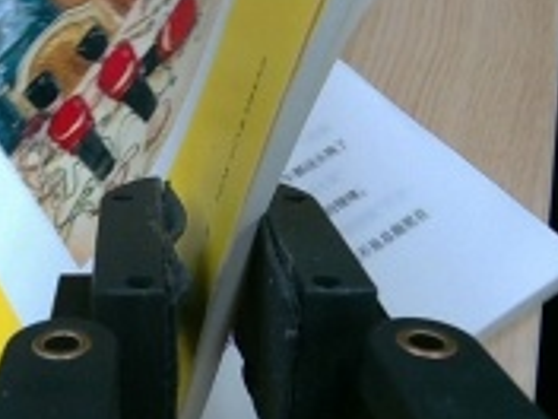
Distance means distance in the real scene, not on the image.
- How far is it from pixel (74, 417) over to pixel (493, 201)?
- 5.4 in
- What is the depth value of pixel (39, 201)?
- 6.6 in
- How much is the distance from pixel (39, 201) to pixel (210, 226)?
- 3.3 in
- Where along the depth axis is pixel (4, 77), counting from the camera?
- 7.5 in
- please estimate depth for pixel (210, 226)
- 4.0 in
